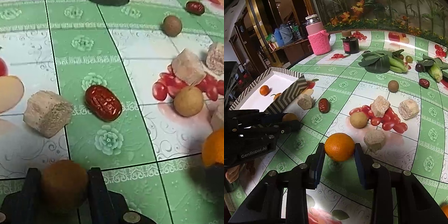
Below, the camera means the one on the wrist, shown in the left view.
Q: What is the distance between the camera and the brown kiwi located at (64, 184)? Roughly is fine.
A: 0.10 meters
Q: What is the distance between the camera and the pale round fruit located at (188, 102)? Roughly is fine.
A: 0.17 meters
Q: What is the distance between the camera and the table located at (148, 48)? Roughly is fine.
A: 0.22 meters
Q: What is the distance between the camera and the point at (204, 139)? Roughly is fine.
A: 0.17 meters
